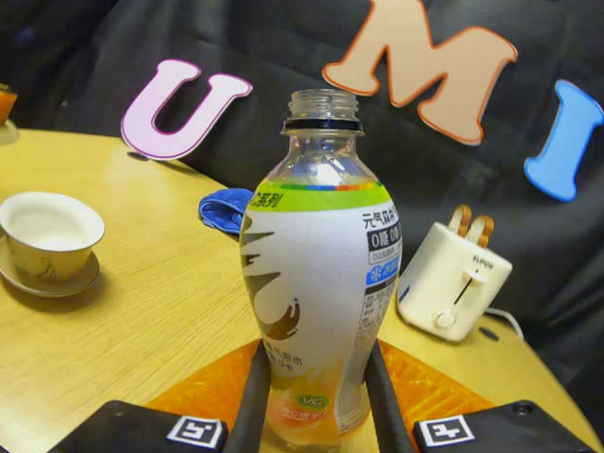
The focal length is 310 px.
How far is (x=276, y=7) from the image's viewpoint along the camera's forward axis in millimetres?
585

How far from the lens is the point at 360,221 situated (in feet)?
0.31

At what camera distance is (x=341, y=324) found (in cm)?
10.2

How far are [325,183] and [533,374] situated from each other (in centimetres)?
58.9

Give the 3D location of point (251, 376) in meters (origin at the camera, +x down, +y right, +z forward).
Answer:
(0.071, -0.022, 0.113)

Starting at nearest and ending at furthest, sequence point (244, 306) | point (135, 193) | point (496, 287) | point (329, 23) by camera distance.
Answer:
point (244, 306) → point (496, 287) → point (135, 193) → point (329, 23)

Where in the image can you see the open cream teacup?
(49, 235)

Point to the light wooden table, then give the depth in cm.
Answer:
[127,319], 22.3 cm

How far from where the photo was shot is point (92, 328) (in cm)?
19.0

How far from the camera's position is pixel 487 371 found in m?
0.36

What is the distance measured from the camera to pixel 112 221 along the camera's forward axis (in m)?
0.37

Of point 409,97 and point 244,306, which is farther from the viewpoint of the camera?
point 409,97

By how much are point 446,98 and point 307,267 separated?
25.09 inches

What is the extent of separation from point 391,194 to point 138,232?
0.52 meters

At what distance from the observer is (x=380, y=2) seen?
1.621 feet

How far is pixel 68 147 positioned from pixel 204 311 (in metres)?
0.60

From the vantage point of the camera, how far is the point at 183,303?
0.941 ft

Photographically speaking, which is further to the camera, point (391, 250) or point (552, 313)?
point (552, 313)

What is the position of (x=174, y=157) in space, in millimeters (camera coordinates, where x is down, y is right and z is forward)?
(-186, -312, 683)
